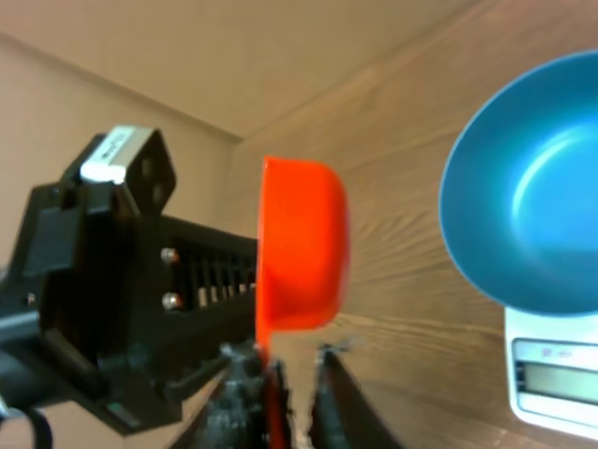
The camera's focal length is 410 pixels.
camera-to-spot at pixel (363, 77) distance ... 61.4 centimetres
camera-to-spot at pixel (328, 76) distance ... 65.3 centimetres
camera-to-spot at pixel (178, 28) distance ... 59.4 centimetres
camera-to-spot at pixel (573, 358) distance ... 28.8 centimetres
camera-to-spot at pixel (456, 359) distance ... 38.3 centimetres
camera-to-spot at pixel (69, 53) distance ... 69.1 centimetres
the spot at pixel (385, 377) camera distance ... 44.7 centimetres
point-to-point distance the spot at pixel (363, 77)–the spot at pixel (69, 53) ... 50.6 centimetres
